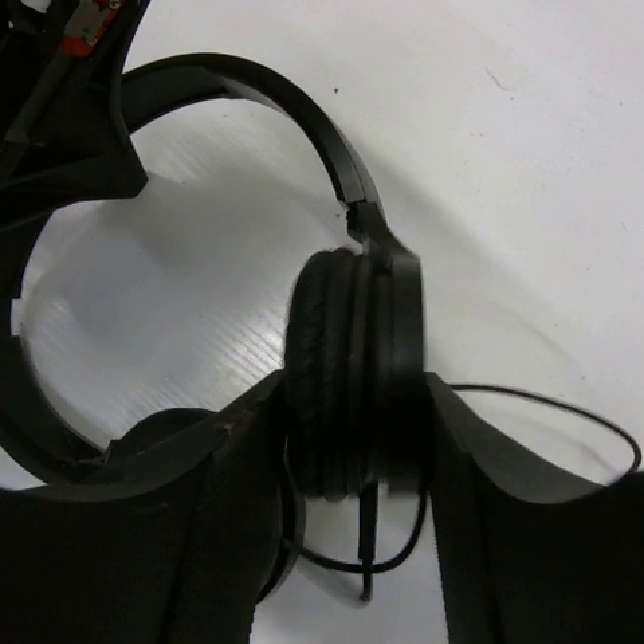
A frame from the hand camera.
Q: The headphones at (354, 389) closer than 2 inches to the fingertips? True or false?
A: True
